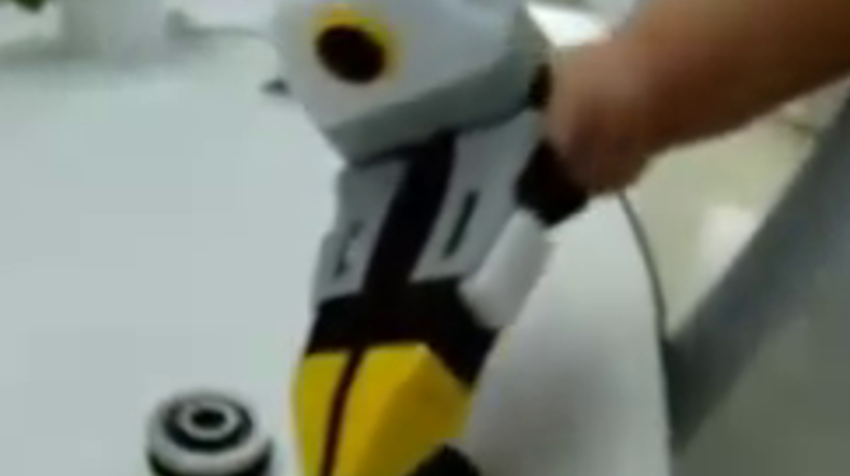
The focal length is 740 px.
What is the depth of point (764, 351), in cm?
29.3
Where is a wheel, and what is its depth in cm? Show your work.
Position in the image: (208, 439)
Endpoints: (148, 441), (271, 441)
Apparent size = 271 - 148 = 123 px
Real size ≈ 4.0 cm
Distance = focal length * real size / apparent size = 740 * 4.0 / 123 = 24.1 cm
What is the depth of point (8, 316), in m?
0.329
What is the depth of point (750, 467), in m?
0.264
